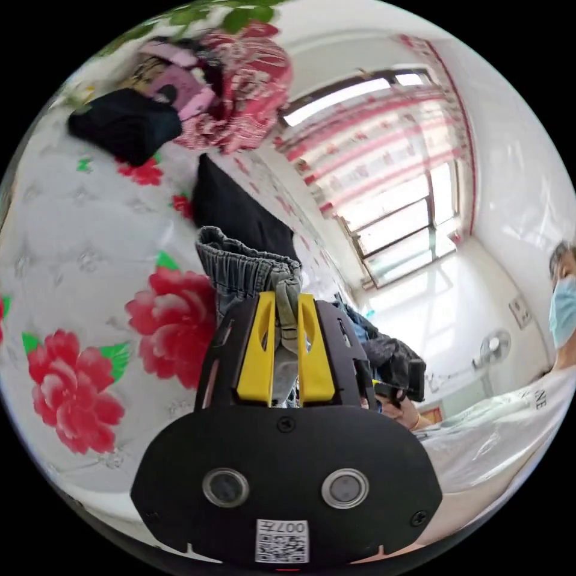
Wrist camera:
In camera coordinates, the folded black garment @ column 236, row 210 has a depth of 37.3 centimetres.
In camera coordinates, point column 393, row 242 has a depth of 235.1 centimetres.
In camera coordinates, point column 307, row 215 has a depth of 179.4 centimetres.
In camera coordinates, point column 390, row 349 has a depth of 91.9 centimetres.
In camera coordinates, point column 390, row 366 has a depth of 88.9 centimetres.
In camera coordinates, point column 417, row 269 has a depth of 225.9 centimetres.
